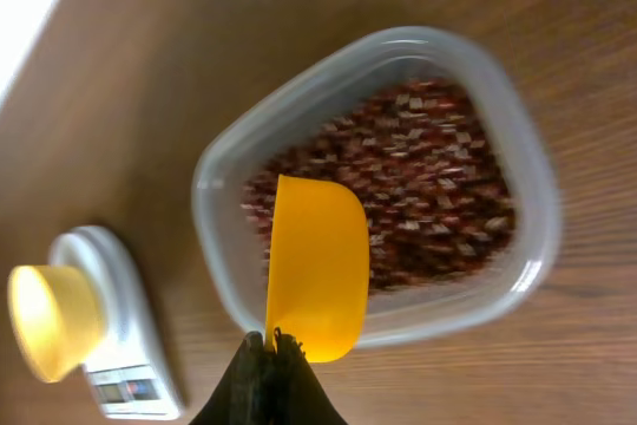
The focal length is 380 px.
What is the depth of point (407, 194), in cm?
17.9
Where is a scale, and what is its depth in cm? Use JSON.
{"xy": [126, 371], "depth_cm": 40.5}
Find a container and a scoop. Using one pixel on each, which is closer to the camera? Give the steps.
Container: pixel (407, 52), depth: about 14.0 cm
Scoop: pixel (317, 293), depth: about 10.9 cm
Depths: 10.9 < 14.0
Closer: scoop
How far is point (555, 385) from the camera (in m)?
0.18
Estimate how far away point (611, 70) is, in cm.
15.8
